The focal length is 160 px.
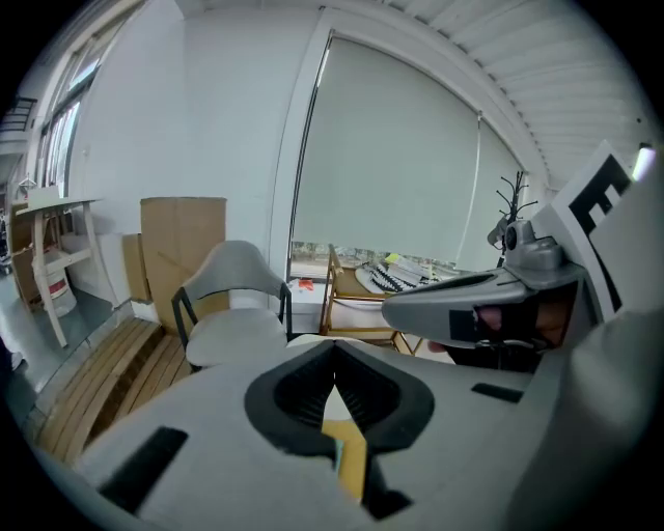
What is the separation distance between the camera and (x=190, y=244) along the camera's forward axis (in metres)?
0.736

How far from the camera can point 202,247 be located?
2.517 ft

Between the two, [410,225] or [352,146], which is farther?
[410,225]

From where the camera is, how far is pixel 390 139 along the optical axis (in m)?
0.967

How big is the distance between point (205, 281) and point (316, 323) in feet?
2.690

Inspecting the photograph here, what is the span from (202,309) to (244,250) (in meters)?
0.533

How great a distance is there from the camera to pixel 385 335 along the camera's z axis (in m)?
1.265

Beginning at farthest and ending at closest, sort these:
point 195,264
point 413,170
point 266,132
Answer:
point 413,170 > point 195,264 > point 266,132

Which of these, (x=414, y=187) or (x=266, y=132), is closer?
(x=266, y=132)

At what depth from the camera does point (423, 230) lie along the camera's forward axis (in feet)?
4.248

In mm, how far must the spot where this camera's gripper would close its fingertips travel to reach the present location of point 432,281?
793

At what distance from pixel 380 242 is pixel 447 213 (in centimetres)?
78.8

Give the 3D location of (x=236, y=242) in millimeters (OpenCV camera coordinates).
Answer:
(-561, -140, 811)

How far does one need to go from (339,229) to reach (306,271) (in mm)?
465

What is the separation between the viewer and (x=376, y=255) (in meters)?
1.337

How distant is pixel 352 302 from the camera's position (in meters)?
1.058

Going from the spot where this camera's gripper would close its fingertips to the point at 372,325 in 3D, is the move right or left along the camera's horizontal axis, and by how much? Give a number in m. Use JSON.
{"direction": "right", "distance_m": 0.214}

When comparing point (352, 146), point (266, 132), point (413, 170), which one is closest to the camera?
point (266, 132)

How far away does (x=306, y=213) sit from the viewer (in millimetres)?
1058

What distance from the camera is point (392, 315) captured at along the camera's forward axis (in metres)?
0.099

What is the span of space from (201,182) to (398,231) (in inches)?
56.52

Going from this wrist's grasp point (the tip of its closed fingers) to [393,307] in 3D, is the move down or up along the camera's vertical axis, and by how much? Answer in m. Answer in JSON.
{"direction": "up", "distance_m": 0.026}

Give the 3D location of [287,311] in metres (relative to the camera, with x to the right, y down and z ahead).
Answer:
(-0.210, 0.207, 0.687)

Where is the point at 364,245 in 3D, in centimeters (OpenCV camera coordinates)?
(24.7, -17.1, 123.4)

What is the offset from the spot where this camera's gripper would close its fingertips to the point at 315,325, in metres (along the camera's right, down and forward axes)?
(-0.150, 0.412, 1.083)

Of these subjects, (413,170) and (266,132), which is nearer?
(266,132)

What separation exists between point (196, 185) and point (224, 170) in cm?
19.3
